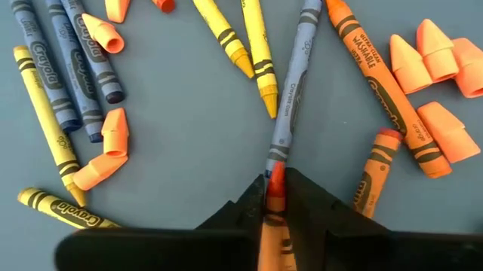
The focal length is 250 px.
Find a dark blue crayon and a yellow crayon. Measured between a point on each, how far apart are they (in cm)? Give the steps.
Dark blue crayon: pixel (74, 60), depth: about 12.4 cm
Yellow crayon: pixel (57, 139), depth: about 12.3 cm
Gap across the image: about 4.1 cm
Depth gap = 12.4 - 12.3 = 0.1 cm
Distance = sqrt(gap across the image^2 + depth gap^2) = sqrt(4.1^2 + 0.1^2) = 4.1 cm
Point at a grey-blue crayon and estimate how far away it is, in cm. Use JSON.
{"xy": [284, 116], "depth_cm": 10.3}
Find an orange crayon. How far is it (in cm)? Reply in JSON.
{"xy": [432, 160], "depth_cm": 9.4}
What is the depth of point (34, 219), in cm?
13.0
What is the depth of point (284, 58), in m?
0.11
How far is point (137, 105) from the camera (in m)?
0.12
